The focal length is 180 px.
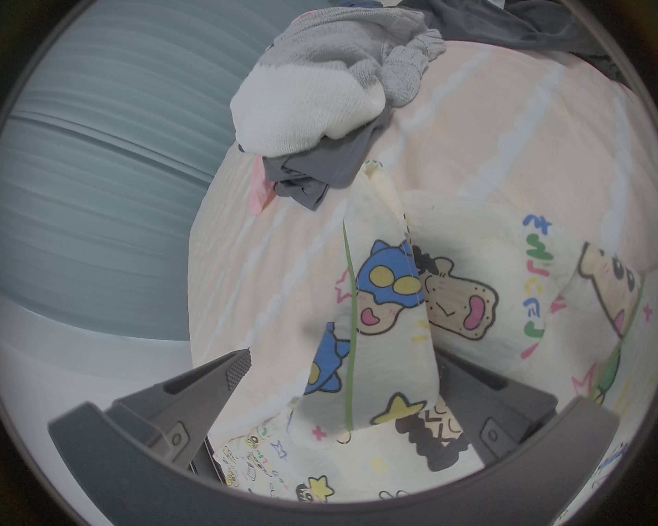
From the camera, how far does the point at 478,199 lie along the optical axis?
0.07m

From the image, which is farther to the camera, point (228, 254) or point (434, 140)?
point (228, 254)

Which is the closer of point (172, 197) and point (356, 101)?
point (356, 101)

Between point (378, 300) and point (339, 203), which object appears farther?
point (339, 203)

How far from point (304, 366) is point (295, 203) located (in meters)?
0.15

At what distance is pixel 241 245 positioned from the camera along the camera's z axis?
0.786 ft

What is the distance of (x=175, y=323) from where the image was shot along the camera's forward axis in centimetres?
134.5

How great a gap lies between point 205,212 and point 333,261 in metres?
0.65

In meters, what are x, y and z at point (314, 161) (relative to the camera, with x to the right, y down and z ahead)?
(-0.011, -0.081, 0.129)

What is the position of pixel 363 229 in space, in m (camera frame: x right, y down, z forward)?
(0.020, -0.019, 0.098)

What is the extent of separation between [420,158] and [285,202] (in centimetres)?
13.9

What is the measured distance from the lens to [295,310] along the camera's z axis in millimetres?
139

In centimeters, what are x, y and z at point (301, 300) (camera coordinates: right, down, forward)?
(-2.1, 2.9, 13.7)

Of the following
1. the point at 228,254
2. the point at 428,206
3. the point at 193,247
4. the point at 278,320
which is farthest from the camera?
the point at 193,247

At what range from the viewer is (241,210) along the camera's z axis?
10.87 inches

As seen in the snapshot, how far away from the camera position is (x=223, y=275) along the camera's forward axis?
26.6 cm

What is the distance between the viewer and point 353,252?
0.10 meters

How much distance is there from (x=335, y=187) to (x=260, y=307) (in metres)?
0.14

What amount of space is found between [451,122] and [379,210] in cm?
9.1

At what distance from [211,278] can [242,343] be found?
0.633ft

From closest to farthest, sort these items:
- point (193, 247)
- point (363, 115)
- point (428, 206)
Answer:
point (428, 206) < point (363, 115) < point (193, 247)

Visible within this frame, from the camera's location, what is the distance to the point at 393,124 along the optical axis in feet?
0.39

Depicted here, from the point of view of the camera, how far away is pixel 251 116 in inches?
4.29
